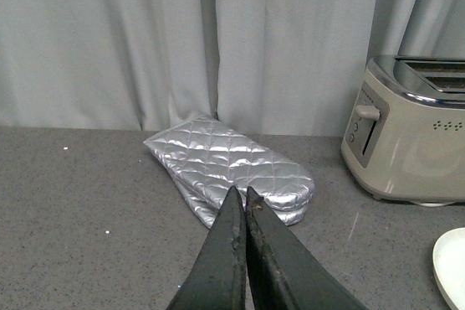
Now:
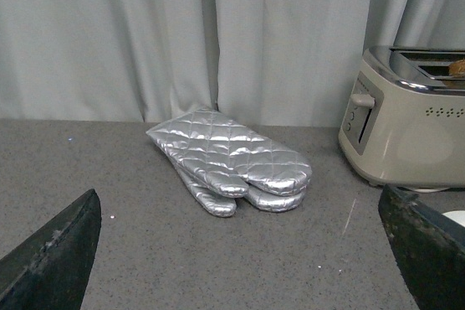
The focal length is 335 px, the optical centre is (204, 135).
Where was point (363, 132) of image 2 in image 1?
[367, 145]
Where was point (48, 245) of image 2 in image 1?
on the gripper
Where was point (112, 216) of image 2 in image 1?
[107, 231]
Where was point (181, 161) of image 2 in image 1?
[179, 173]
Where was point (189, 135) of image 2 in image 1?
[188, 145]
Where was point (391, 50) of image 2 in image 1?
[396, 60]
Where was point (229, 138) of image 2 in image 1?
[229, 149]
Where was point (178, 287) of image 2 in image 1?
hidden
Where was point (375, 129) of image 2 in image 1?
[380, 142]
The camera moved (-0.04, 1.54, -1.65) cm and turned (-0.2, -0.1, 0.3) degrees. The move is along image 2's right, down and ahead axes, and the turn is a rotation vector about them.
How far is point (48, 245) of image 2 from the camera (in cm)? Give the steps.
Same point in image 1: it moves with the camera, so can't triangulate
Depth by eye ≈ 7.3 cm
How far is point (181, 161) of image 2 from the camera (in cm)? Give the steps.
Same point in image 1: (179, 173)
Lens distortion: small
Corrected for the turn = (179, 173) rotated by (0.2, 0.1, -0.3) degrees = (180, 172)
Parallax in y = 172 - 161 = 11 px
Pixels from centre = 172 - 135 = 37 px
Depth = (focal length × move down - pixels from centre × move ahead) / parallax = (335 × 1.54 - 37 × (-1.65)) / 11 = (515.9 - (-61.05)) / 11 = 576.95 / 11 = 52.5 cm
